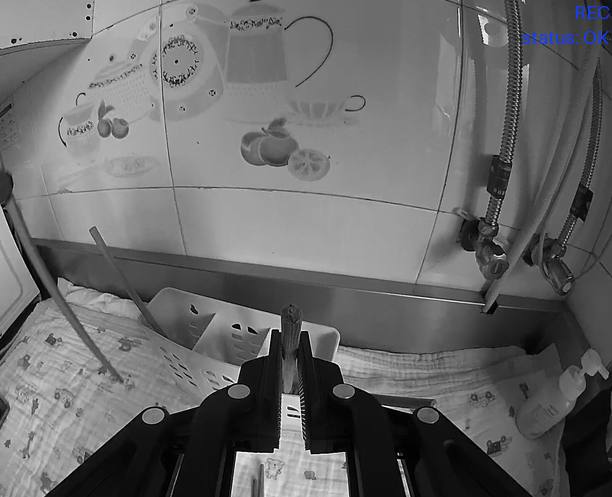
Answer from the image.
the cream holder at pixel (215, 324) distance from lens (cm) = 27.0
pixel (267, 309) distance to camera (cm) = 37.8
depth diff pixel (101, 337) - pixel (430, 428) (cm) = 29.8
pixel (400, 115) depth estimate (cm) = 24.9
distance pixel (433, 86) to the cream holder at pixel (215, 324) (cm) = 33.9
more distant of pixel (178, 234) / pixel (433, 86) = pixel (178, 234)
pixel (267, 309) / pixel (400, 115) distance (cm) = 30.1
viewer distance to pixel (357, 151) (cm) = 27.8
